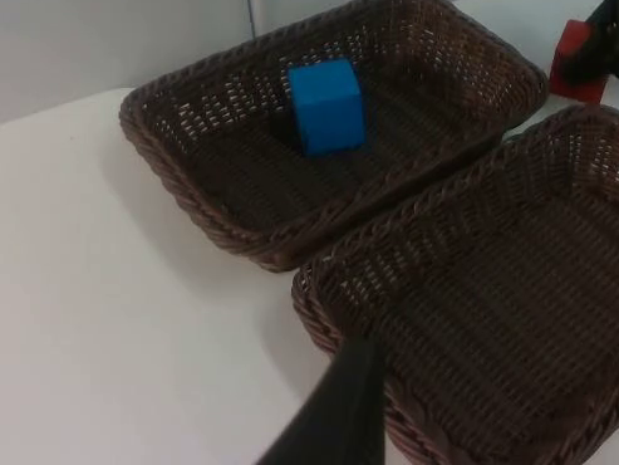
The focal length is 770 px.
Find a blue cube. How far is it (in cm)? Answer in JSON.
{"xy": [325, 107], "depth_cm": 57.6}
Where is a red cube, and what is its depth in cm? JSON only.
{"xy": [578, 89], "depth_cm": 67.4}
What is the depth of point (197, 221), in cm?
49.4
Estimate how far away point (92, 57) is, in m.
0.65
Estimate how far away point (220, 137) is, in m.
0.62
